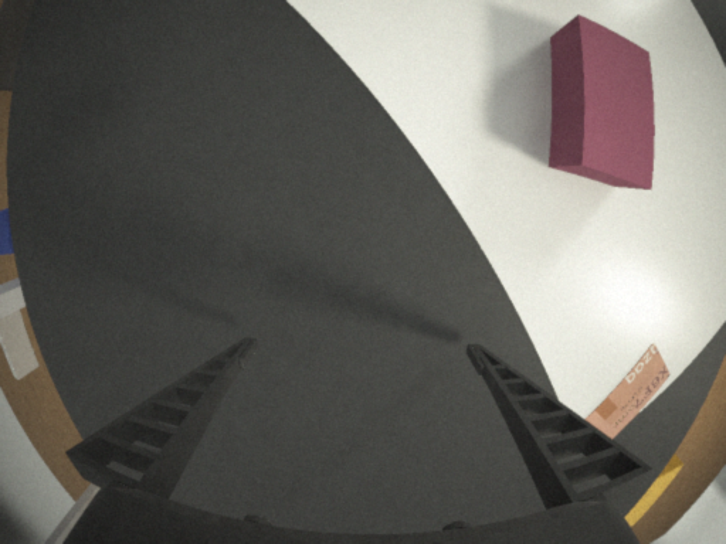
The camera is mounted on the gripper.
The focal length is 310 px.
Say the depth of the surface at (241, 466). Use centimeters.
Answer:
Approximately 18.2 cm.
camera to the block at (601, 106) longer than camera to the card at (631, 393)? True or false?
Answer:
False.
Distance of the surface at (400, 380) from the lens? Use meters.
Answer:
Approximately 0.150 m.
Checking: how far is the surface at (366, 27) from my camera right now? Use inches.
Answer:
Approximately 4.1 in.
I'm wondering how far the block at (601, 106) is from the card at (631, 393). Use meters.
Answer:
Approximately 0.189 m.
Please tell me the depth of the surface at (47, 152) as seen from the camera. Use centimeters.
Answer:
Approximately 12.7 cm.
